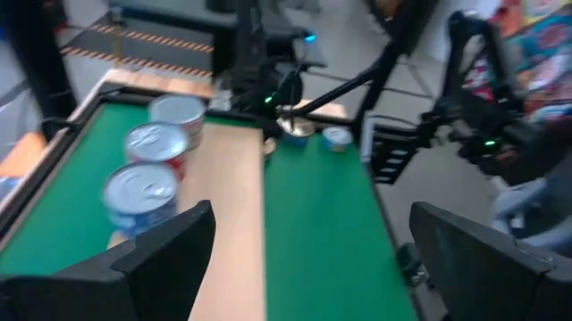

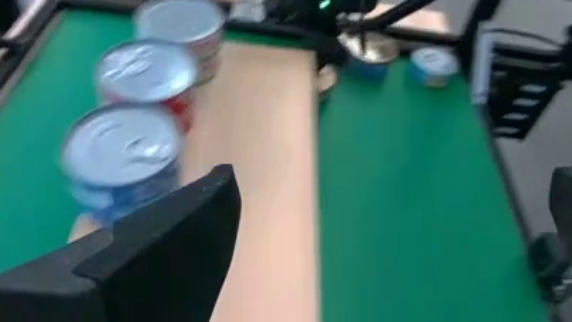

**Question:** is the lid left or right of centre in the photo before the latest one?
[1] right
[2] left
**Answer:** 2

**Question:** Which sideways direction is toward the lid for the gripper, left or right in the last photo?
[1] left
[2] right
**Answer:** 1

